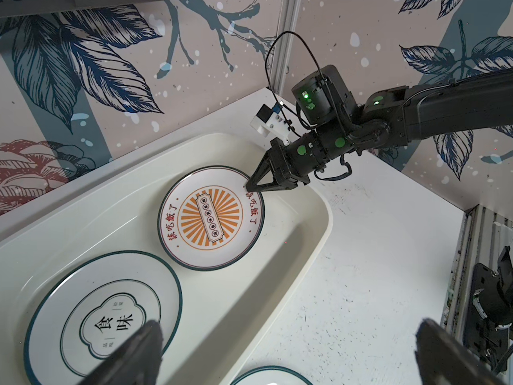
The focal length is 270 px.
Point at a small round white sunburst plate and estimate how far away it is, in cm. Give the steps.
Position in the image: (210, 212)
Endpoints: (180, 179), (240, 258)
Apparent size = √((240 - 180)² + (258 - 179)²) = 99 px
Physical size ≈ 18.7 cm
Depth = focal length · physical size / apparent size = 270 · 18.7 / 99 = 51.0 cm
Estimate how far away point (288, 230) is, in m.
0.545
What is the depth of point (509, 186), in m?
0.676
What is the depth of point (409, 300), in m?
0.506
